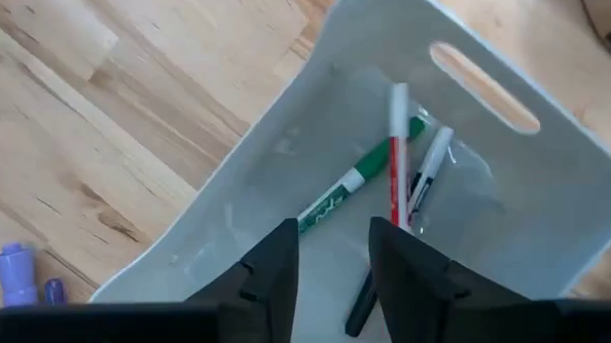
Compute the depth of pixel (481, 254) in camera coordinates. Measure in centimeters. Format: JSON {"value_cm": 19.6}
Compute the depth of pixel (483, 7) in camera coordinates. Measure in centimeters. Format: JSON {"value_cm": 19.8}
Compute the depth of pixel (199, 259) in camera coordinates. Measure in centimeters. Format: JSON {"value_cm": 20.8}
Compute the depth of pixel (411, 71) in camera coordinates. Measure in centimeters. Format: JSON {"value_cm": 17.1}
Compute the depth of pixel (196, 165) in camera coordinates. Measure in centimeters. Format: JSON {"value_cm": 21.0}
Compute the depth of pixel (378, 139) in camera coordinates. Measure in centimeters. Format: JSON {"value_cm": 20.0}
